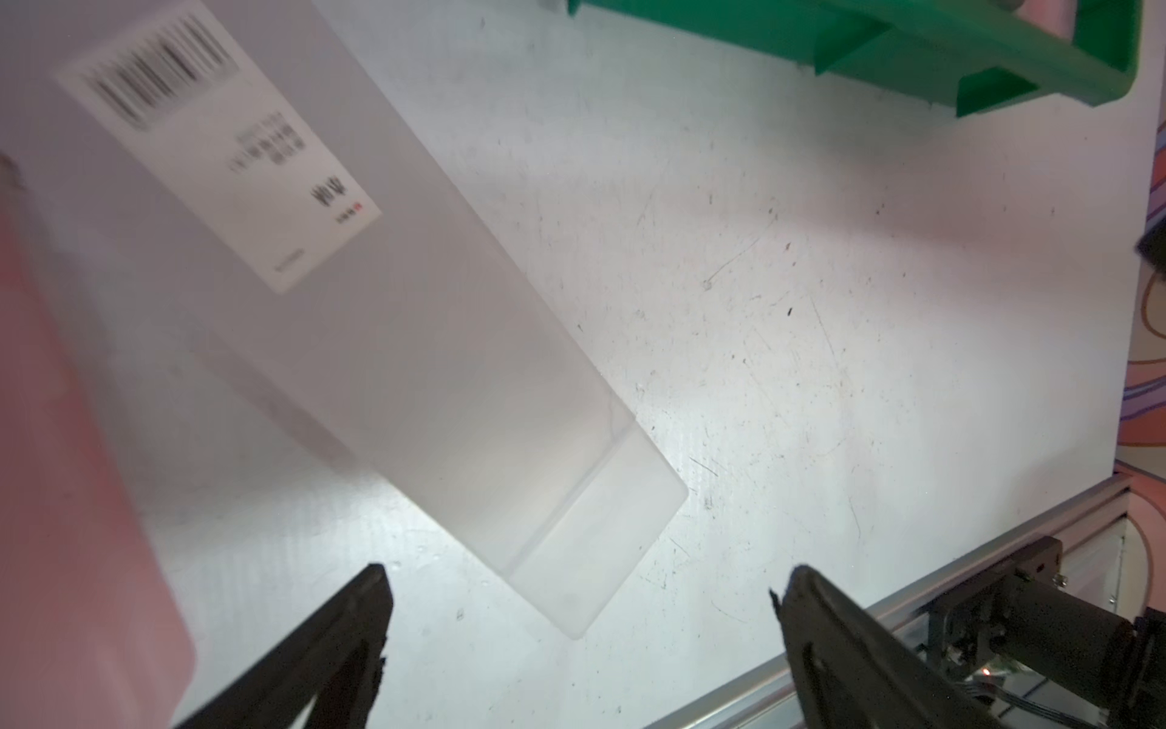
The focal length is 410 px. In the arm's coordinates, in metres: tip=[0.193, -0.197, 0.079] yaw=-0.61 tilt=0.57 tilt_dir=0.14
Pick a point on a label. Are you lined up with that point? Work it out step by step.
Label: pixel (172, 87)
Spot straight below the gripper: (507, 481)
Error right in the picture ≈ -0.089 m
Error up in the picture ≈ 0.117 m
Picture right, in the arm's axes = (cos(yaw), sin(yaw)) = (cos(-0.61), sin(-0.61)) = (0.820, -0.573)
Picture up, in the arm's axes = (-sin(yaw), cos(yaw)) = (0.573, 0.820)
Move = error right × picture right + error up × picture up = -0.089 × (0.820, -0.573) + 0.117 × (0.573, 0.820) = (-0.006, 0.147) m
Goal = tip + move = (0.193, -0.197) + (-0.006, 0.147) = (0.187, -0.050) m
Length of the move = √((-0.006)² + 0.147²) = 0.147 m
Lined up (within 0.02 m)? 0.147 ≥ 0.02, so no
